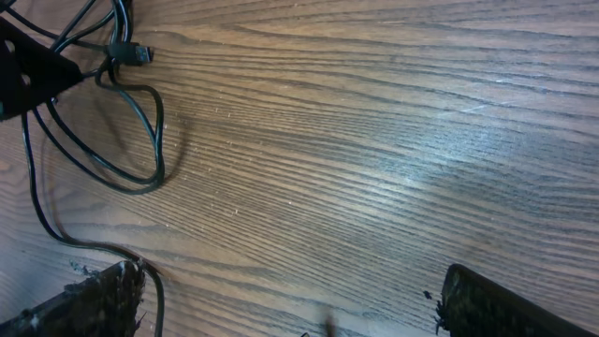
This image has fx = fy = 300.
Ignoring left-right and up-down, how far ahead of the fingers along the tool axis is the small plug connector at pixel <134, 54>? Round it.
0.21 m
Tell me the sideways distance I'd have to cover to line up with the small plug connector at pixel <134, 54>. Round it.
0.14 m left
From the hand camera, give the small plug connector at pixel <134, 54>'s vertical offset from the gripper centerline. Round it.
0.05 m up
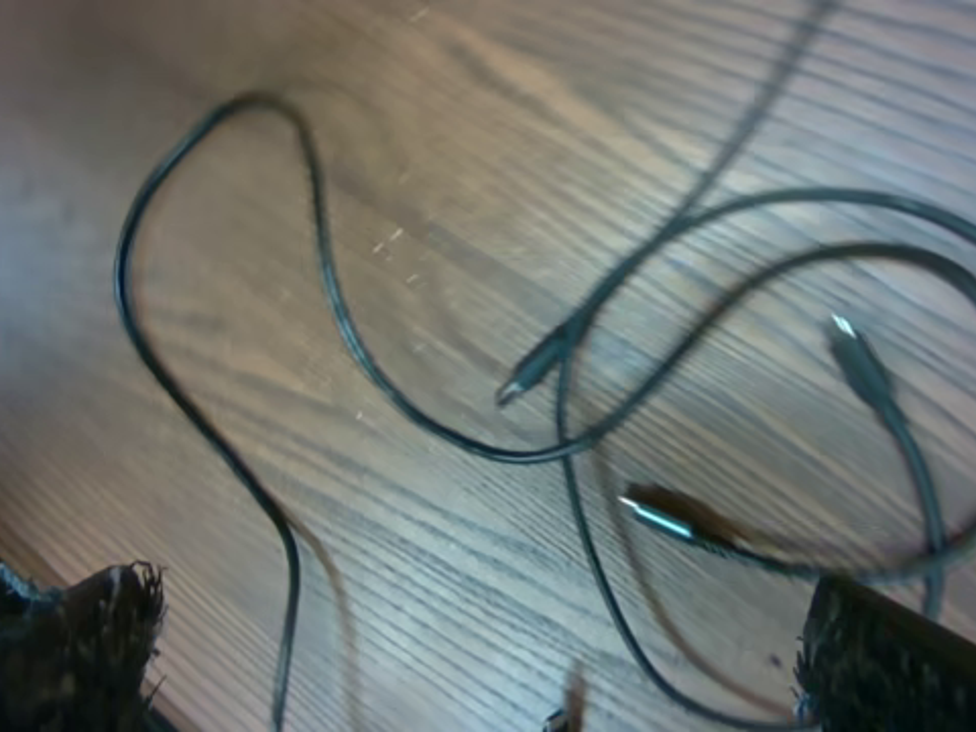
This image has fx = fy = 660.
Ignoring left-right and up-down, how far ahead of the fingers along the tool axis is the small plug connector at pixel <541, 358>? Round it.
0.16 m
Tell me the sideways distance I'd have to cover to line up with the small plug connector at pixel <541, 358>. Round it.
0.02 m right
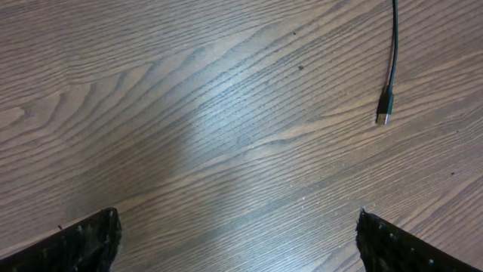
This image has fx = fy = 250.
Ignoring left-right and up-down, how far ahead of the fingers along the tool axis is the small plug connector at pixel <385, 109>? Round it.
0.22 m
Tell me the sideways distance I'd have to cover to line up with the small plug connector at pixel <385, 109>. Round it.
0.18 m right
